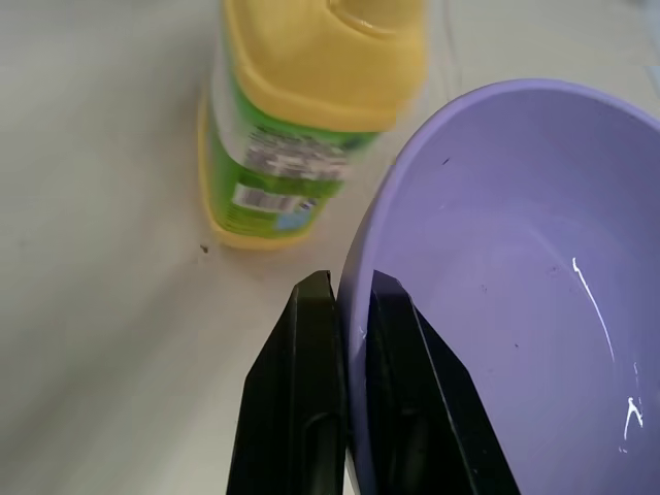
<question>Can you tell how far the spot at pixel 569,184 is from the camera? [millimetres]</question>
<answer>137 mm</answer>
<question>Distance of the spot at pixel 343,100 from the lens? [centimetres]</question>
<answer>12.0 cm</answer>
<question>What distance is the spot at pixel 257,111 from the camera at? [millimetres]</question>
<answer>123 mm</answer>
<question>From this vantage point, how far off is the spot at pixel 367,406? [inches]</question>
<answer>2.7 in</answer>
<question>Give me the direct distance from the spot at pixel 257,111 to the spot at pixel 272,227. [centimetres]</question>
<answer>8.1 cm</answer>
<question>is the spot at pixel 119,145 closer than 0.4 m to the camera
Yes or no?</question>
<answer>Yes</answer>
